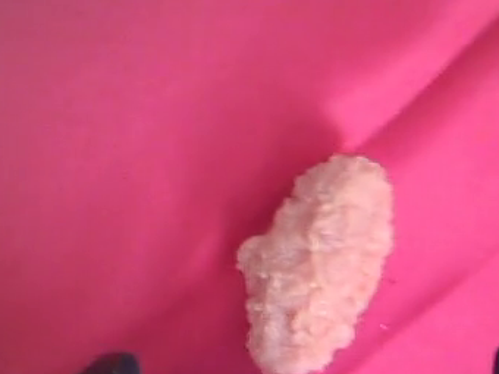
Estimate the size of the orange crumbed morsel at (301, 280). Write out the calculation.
True size ≈ 7.2 cm
Edges: (259, 368), (361, 157)
Size in the image = √((361 - 259)² + (368 - 157)²) = 234 px
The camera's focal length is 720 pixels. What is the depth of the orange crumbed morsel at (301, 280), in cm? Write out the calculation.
Depth = focal length · true size / size in the image = 720 · 7.2 / 234 = 22.2 cm
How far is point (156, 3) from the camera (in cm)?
24.7
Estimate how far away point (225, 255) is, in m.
0.239
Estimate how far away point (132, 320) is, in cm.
23.9
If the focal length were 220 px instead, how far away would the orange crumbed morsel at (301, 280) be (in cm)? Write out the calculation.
Depth = focal length · true size / size in the image = 220 · 7.2 / 234 = 6.8 cm
